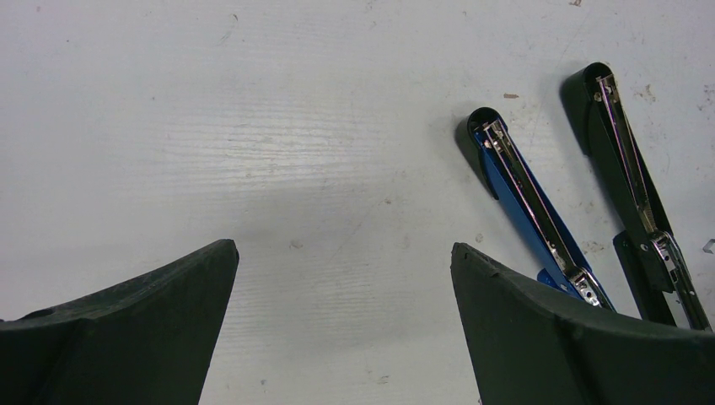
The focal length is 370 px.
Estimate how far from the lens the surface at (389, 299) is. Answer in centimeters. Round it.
27 centimeters
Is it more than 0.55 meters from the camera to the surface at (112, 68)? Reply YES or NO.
NO
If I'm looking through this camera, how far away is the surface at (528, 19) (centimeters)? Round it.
27 centimeters
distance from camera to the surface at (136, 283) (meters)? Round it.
0.09 meters
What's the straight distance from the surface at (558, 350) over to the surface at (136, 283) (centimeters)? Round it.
10 centimeters
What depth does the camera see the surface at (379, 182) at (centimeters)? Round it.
26 centimeters
